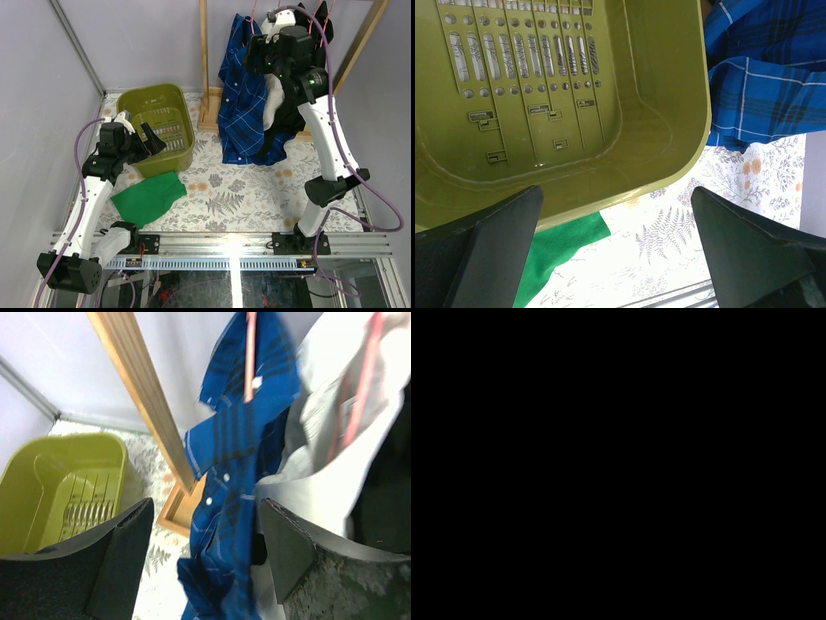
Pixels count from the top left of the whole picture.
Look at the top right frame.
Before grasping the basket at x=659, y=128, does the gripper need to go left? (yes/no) No
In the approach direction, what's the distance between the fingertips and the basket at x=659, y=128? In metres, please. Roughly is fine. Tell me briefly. The basket at x=659, y=128 is 0.14 meters ahead.
